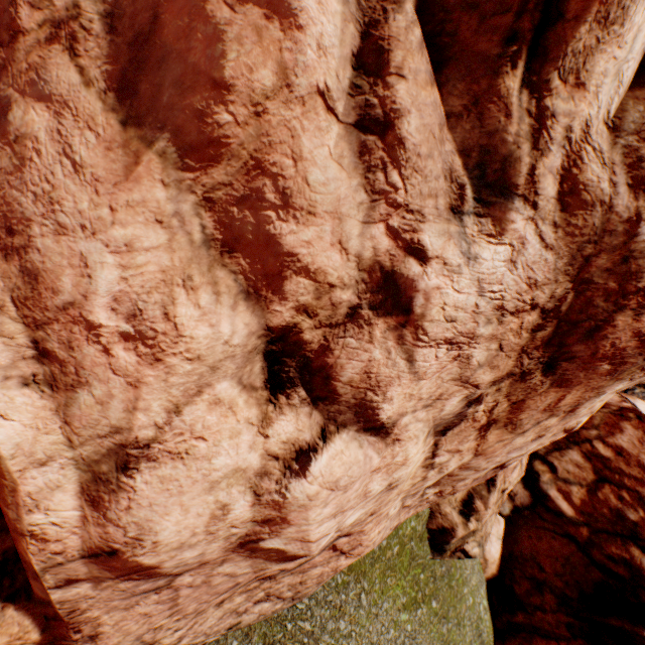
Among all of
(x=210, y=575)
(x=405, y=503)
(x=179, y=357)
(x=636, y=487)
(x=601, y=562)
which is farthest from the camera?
(x=636, y=487)

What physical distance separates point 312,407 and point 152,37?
189 centimetres

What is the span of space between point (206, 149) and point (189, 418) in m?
1.25

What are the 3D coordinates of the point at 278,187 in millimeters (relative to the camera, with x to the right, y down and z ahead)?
(-204, -626, 1500)

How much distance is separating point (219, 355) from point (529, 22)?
2193 mm

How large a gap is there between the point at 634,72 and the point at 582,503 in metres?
5.86

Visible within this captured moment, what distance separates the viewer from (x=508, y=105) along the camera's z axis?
164cm

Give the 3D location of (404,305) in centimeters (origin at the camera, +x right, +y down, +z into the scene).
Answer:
(44, -9, 172)

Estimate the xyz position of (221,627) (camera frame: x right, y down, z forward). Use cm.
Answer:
(-88, 266, 282)

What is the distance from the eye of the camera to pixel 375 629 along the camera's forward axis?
11.6 ft

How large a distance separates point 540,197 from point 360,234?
3.38ft

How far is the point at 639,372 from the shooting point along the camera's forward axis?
2.28 meters

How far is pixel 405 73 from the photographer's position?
1448mm

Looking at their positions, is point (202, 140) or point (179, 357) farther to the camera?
point (179, 357)

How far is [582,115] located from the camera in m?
1.69

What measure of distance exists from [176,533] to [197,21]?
237 cm

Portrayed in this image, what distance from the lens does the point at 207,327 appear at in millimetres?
1575

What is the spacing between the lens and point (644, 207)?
1761 millimetres

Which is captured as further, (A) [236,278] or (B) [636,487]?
(B) [636,487]

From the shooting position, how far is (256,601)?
9.41 feet

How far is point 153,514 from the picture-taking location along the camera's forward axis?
64.6 inches

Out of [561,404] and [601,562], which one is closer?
[561,404]

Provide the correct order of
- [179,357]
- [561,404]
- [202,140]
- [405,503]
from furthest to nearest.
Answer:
1. [405,503]
2. [561,404]
3. [179,357]
4. [202,140]
